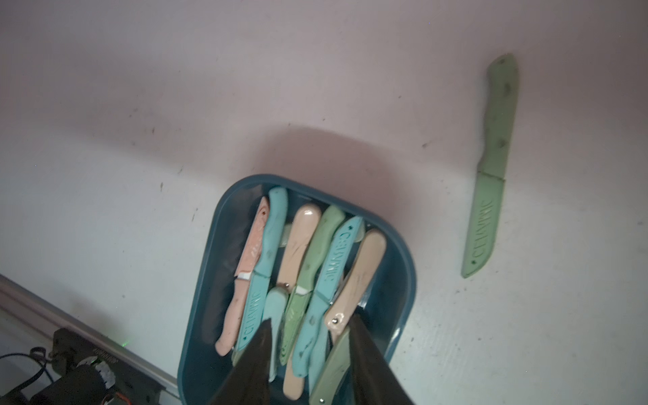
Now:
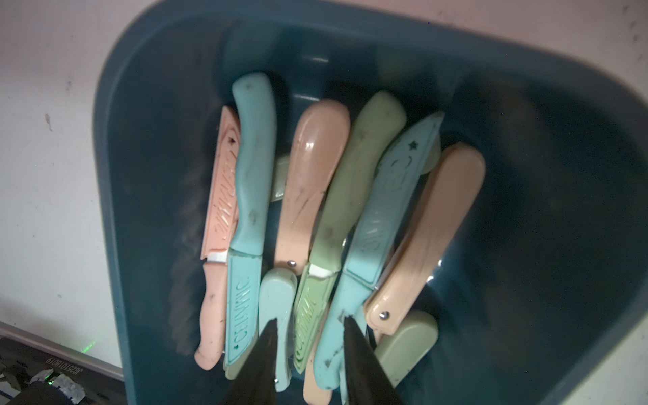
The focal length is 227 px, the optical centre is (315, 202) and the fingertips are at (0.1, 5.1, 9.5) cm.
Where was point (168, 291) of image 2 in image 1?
[208, 295]
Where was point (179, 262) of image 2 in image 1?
[220, 277]
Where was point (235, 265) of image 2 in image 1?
[254, 281]
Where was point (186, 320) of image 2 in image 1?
[216, 316]
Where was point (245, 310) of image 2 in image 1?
[254, 312]
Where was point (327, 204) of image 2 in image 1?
[308, 252]
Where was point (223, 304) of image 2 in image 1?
[242, 306]
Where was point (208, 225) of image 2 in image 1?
[243, 256]
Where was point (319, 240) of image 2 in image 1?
[303, 271]
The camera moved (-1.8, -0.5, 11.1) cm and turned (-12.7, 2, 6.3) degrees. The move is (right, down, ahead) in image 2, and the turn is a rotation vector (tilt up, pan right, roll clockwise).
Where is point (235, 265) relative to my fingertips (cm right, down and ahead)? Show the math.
In image 1: (254, 281)
Lens distortion: small, but non-square pixels can throw off triangulation
Depth by eye ~ 13.3 cm
Right of the camera ~ -4.6 cm
Down from the camera ~ 3.5 cm
Offset = (right, down, depth) - fingertips = (-4.6, 3.5, 13.3) - (0.1, 5.1, 9.5) = (-4.7, -1.6, 3.8) cm
Between the fingers? no
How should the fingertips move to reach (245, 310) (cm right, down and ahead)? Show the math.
In image 1: (254, 312)
Lens distortion: small, but non-square pixels can throw off triangulation
Depth by eye ~ 14.7 cm
Right of the camera ~ -4.5 cm
Down from the camera ~ 6.5 cm
Offset = (right, down, depth) - fingertips = (-4.5, 6.5, 14.7) - (0.1, 5.1, 9.5) = (-4.6, 1.4, 5.2) cm
Between the fingers? no
